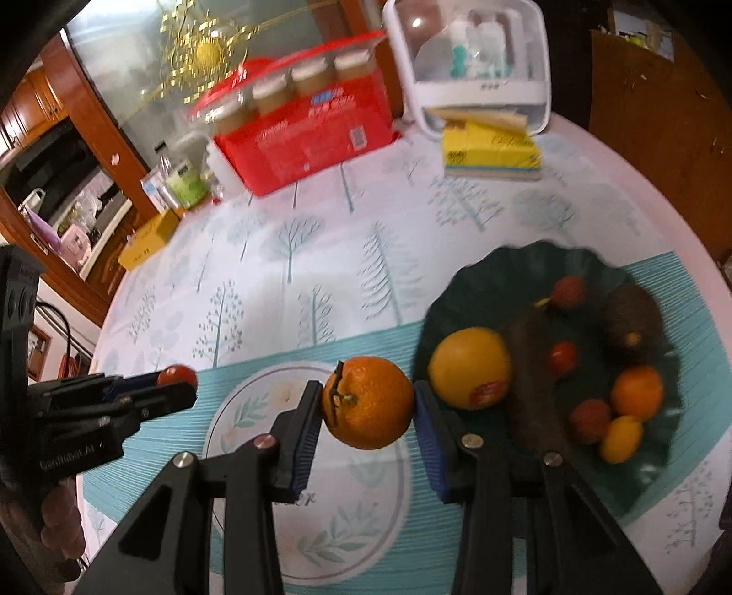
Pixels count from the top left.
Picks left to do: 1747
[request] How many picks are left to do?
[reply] 1747 picks
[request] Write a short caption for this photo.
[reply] Robot grippers picking fruit at a table
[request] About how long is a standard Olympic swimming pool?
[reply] An Olympic swimming pool is 50 metres long.
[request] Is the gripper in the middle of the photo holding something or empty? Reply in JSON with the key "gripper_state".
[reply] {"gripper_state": "holding something"}
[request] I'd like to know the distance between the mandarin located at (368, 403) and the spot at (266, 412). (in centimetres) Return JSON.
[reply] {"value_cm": 16.5}
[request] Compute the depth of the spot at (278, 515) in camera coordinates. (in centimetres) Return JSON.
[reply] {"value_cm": 17.5}
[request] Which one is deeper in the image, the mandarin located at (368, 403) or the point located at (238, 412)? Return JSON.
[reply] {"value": "point located at (238, 412)"}
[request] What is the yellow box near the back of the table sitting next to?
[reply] It is next to a clear plastic container with a white frame.
